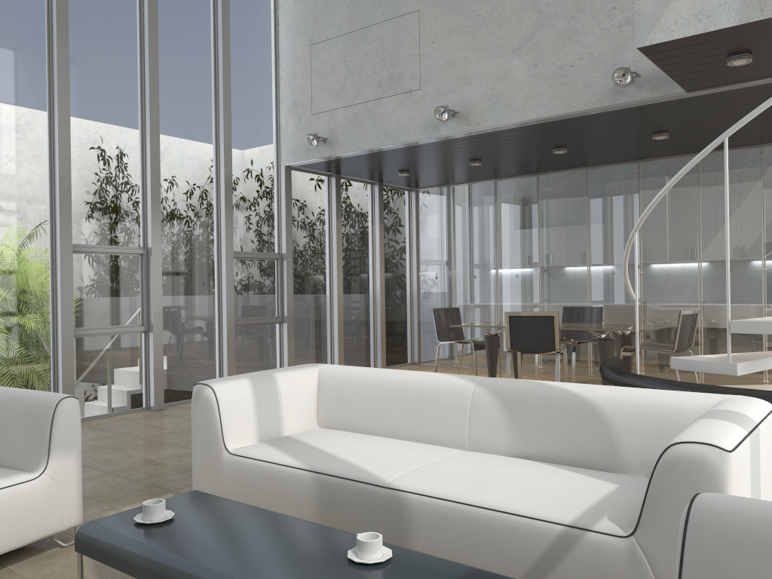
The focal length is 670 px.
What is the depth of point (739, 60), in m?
4.482
